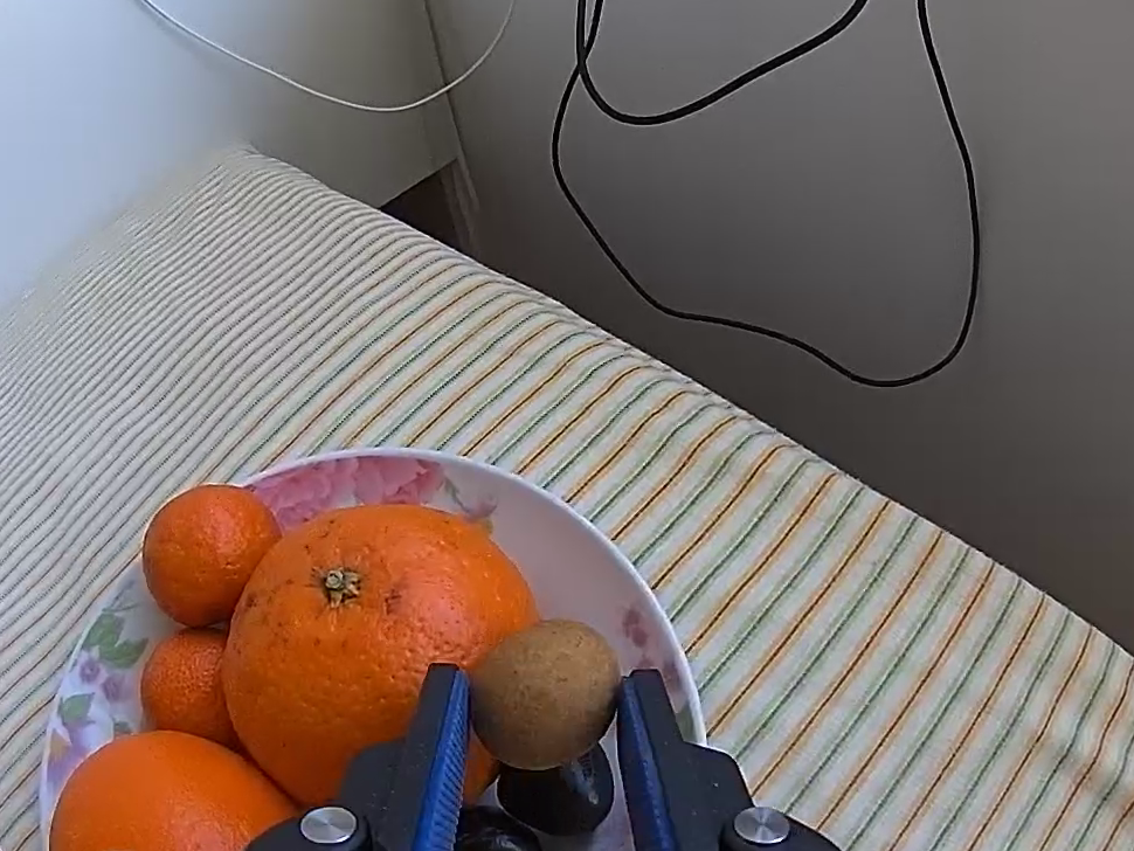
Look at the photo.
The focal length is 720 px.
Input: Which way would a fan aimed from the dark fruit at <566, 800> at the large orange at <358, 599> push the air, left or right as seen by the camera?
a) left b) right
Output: a)
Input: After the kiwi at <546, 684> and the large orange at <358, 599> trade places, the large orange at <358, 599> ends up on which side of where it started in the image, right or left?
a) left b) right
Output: b)
